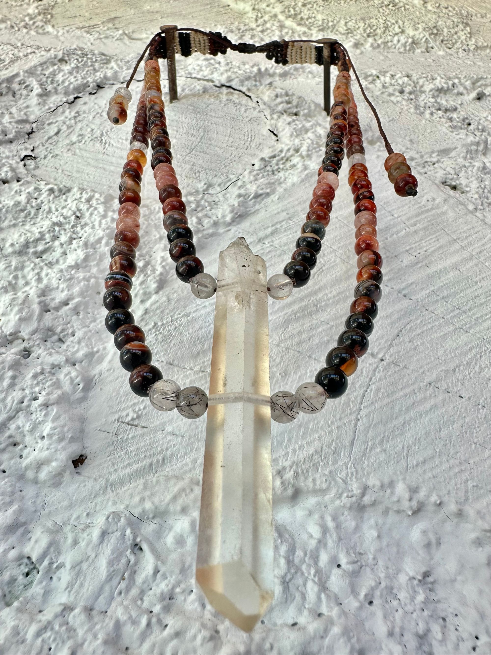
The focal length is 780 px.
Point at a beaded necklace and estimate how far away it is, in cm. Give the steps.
Location: (278, 287)
Edges: (236, 621), (250, 48)
Size in pixels = √((250 - 236)² + (621 - 48)²) = 573 px
Physical size ≈ 18.4 cm
Distance from the camera = focal length · physical size / size in pixels = 780 · 18.4 / 573 = 25.0 cm
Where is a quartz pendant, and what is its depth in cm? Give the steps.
Location: (239, 447)
Edges: (236, 623), (242, 240)
Size in pixels = √((242 - 236)² + (623 - 240)²) = 383 px
Physical size ≈ 10.1 cm
Distance from the camera = focal length · physical size / size in pixels = 780 · 10.1 / 383 = 20.6 cm
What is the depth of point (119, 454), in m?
0.244
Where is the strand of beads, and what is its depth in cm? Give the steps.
Location: (172, 192)
Edges: (146, 61), (197, 297)
Size in pixels = √((197 - 146)² + (297 - 61)²) = 241 px
Physical size ≈ 8.9 cm
Distance from the camera = focal length · physical size / size in pixels = 780 · 8.9 / 241 = 28.8 cm
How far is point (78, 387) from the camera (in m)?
0.259
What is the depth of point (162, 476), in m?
0.238
